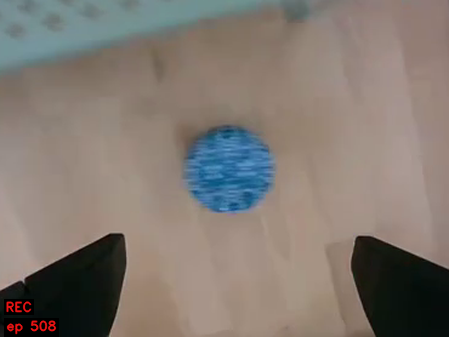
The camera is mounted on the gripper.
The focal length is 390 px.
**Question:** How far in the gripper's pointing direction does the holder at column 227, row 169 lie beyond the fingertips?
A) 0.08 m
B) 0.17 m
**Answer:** B

